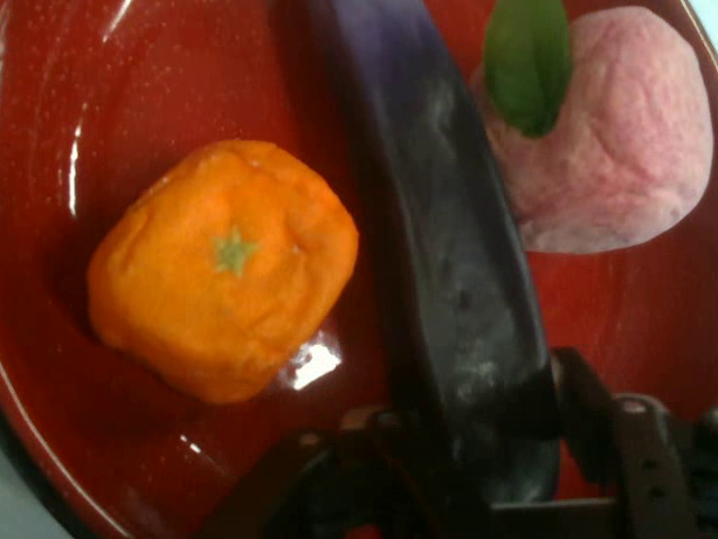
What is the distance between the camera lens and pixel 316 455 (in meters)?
0.128

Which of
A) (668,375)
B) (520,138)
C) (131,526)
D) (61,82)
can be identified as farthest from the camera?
(668,375)

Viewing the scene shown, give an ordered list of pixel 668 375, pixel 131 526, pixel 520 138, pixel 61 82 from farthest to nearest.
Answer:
pixel 668 375, pixel 520 138, pixel 61 82, pixel 131 526

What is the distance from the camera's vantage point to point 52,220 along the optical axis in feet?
0.583

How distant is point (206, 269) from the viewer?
150 mm

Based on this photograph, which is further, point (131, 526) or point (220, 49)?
point (220, 49)

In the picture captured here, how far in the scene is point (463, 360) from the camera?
0.532ft

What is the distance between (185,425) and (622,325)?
0.149 m

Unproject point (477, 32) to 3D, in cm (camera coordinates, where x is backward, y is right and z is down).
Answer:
(-24.1, 4.0, -8.0)

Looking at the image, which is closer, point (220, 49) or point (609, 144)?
point (609, 144)

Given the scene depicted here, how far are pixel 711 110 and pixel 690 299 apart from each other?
0.065 meters

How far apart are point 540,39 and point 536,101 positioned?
0.017 meters

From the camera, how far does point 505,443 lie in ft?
0.528

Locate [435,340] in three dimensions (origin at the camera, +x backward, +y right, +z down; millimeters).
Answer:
(-162, 18, 16)

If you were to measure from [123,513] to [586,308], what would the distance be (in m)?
0.161

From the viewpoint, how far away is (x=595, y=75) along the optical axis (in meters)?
0.185

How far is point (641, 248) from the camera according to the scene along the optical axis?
250mm

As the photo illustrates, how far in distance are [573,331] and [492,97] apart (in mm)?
85

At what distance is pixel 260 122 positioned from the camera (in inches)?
8.20

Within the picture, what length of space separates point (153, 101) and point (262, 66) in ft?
0.113

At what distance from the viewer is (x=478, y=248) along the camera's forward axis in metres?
0.168

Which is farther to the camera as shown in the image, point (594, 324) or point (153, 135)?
point (594, 324)

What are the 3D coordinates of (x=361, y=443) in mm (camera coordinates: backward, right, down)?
(-138, 1, 34)
